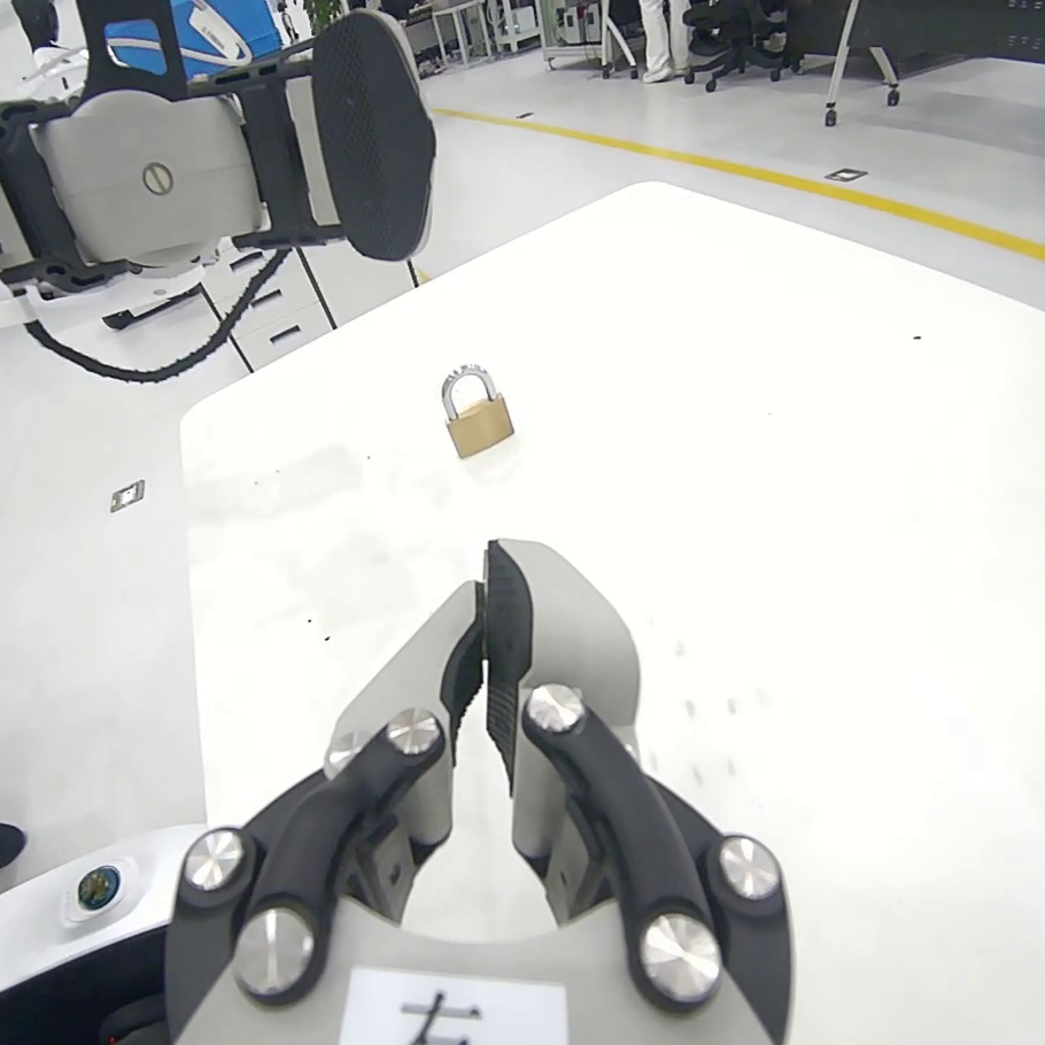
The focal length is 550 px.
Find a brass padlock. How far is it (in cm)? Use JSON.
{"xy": [480, 427], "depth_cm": 38.9}
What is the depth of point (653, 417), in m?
0.360
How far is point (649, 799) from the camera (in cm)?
6.8
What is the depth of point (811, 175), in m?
2.123
